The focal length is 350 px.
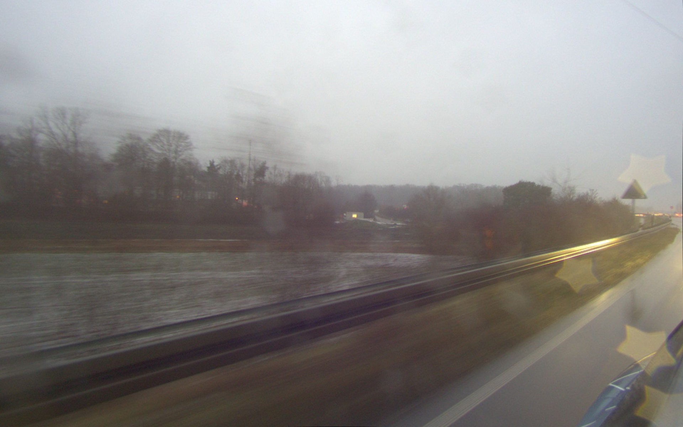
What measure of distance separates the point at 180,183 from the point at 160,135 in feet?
3.59

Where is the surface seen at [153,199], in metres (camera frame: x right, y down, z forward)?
(-2.50, -0.14, 4.83)

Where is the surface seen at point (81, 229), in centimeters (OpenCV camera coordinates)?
(-290, 22, 401)

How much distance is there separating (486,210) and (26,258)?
10.7 m

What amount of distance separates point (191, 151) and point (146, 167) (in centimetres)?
162

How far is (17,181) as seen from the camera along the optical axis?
3.96 meters

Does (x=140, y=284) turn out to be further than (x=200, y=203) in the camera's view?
Yes

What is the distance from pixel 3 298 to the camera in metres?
20.2

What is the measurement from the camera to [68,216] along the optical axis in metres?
3.74

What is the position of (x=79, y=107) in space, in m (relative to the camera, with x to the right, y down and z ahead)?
(-2.97, -1.13, 4.08)

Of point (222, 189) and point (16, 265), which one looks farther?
point (222, 189)

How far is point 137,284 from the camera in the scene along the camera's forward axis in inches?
976

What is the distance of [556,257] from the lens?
7479mm

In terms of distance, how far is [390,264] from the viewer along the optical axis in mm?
8528

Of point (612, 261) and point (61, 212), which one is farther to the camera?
point (612, 261)

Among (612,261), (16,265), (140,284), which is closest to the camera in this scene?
(16,265)

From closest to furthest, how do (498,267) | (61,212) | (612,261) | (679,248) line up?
(61,212) < (612,261) < (498,267) < (679,248)

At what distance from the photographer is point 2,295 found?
20.9 m

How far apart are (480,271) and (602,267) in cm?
330

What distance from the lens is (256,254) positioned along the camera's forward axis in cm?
576

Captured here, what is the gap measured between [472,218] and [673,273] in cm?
528

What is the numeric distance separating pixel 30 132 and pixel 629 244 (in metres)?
18.5

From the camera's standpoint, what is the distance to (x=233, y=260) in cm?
588
